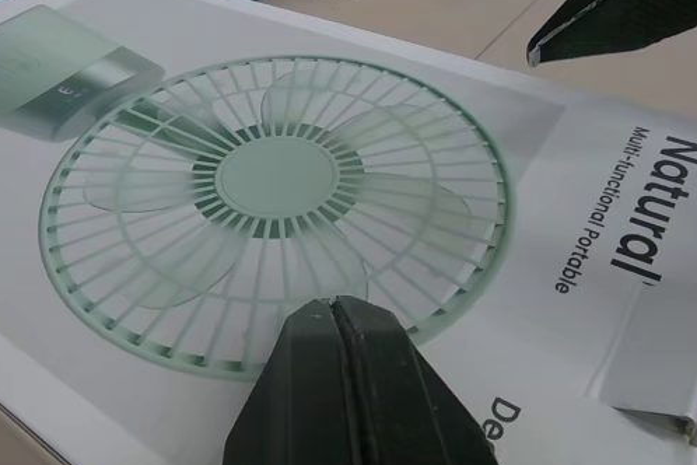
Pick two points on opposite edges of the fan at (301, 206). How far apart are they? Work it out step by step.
True size ≈ 10.6 cm
Opposite edges: (45, 263), (501, 163)
Apparent size = sqrt((501 - 45)^2 + (263 - 163)^2) = 467 px
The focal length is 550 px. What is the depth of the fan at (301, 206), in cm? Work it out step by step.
Distance from the camera = focal length * true size / apparent size = 550 * 10.6 / 467 = 12.5 cm
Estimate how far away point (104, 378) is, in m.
0.10
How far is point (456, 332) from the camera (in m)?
0.10
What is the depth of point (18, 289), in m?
0.11
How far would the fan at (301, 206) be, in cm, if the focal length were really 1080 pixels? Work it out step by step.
Distance from the camera = focal length * true size / apparent size = 1080 * 10.6 / 467 = 24.5 cm
